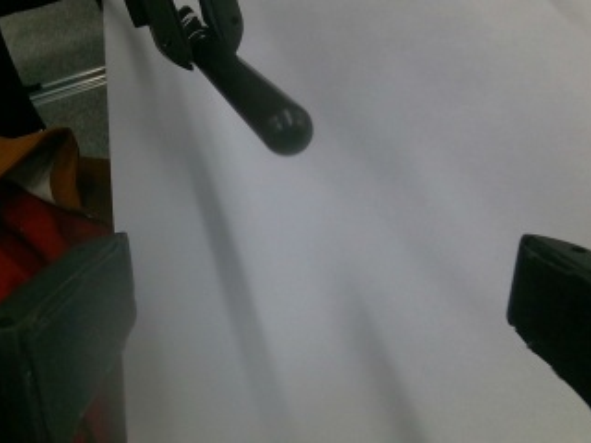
Estimate the camera's range to point <327, 349>.
A: 8.7 cm
B: 17.7 cm
C: 4.3 cm
B

From where this photo was taken, how far away is point <488, 263>?
A: 18.9 cm
B: 5.9 cm
C: 8.7 cm
D: 12.9 cm
A

Point <440, 351> or point <324, 143>, which one's closer?
A: point <324, 143>
B: point <440, 351>
B

Please tell me the depth of point <135, 52> as seen from the camera.
A: 28.2 cm
B: 42.9 cm
C: 65.3 cm
D: 99.4 cm
A

Estimate how far from the lens point <274, 403> is.
A: 16.9 cm
B: 3.5 cm
C: 7.7 cm
A

How far does the camera sit from point <470, 246>?
A: 11.8 cm
B: 19.4 cm
B

how far apart point <324, 143> and point <327, 349>
A: 11.4 cm
B: 6.2 cm
A

